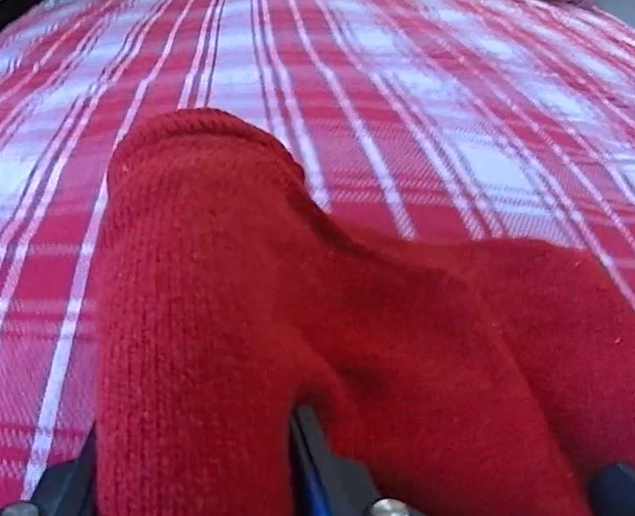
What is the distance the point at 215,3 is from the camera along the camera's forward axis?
63.6cm

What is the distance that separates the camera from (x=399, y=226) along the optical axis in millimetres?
234

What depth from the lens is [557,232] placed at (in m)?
0.243

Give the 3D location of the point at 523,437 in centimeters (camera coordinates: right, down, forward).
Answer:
(6.9, 5.4, 14.1)

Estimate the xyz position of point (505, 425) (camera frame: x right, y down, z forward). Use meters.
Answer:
(0.063, 0.051, 0.143)

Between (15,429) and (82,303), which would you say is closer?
(15,429)

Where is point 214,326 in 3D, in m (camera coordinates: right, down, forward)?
(-0.023, 0.015, 0.105)

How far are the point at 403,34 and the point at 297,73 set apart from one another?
0.203 meters

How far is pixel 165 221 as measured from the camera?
0.406 ft

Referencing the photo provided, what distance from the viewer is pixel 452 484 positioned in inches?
5.03

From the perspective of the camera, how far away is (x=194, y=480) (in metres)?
0.082

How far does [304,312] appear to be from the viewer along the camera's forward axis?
0.151 meters

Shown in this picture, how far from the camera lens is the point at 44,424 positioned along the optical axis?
145 millimetres

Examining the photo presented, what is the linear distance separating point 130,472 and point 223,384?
0.086 feet

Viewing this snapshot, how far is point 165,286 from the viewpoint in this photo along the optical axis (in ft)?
0.358

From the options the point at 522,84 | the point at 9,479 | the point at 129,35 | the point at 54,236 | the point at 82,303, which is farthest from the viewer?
the point at 129,35

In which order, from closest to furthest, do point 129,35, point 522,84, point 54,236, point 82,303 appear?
point 82,303 < point 54,236 < point 522,84 < point 129,35

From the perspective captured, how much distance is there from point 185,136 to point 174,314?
76 millimetres

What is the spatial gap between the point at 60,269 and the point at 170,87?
0.219 metres

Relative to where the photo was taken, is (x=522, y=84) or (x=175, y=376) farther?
(x=522, y=84)

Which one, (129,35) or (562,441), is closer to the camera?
(562,441)

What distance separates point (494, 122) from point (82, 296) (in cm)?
30.5

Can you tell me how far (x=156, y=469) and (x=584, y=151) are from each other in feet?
1.187
